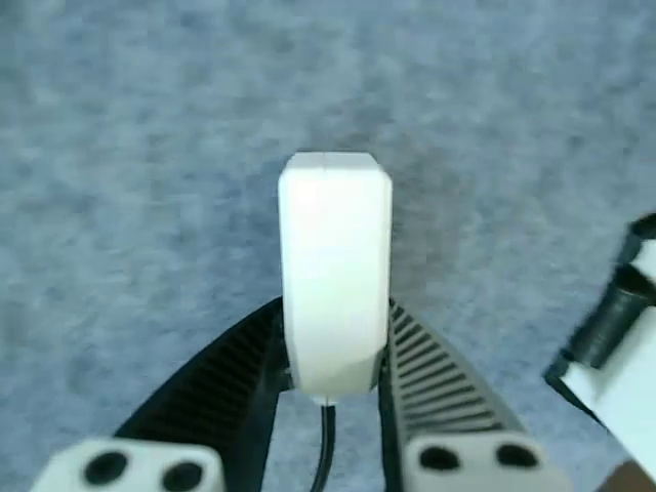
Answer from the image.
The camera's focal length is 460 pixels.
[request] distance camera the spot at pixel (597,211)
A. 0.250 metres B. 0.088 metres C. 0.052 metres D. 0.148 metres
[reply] D
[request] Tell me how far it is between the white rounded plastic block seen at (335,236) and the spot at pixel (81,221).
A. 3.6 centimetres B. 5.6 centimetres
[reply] B
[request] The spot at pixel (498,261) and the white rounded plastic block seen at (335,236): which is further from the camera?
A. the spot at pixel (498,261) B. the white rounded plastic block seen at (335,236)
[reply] A
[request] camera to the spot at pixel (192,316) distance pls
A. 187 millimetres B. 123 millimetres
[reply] B
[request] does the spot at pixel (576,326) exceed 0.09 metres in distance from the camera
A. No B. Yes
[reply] B
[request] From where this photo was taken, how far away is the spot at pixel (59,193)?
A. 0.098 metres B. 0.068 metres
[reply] A
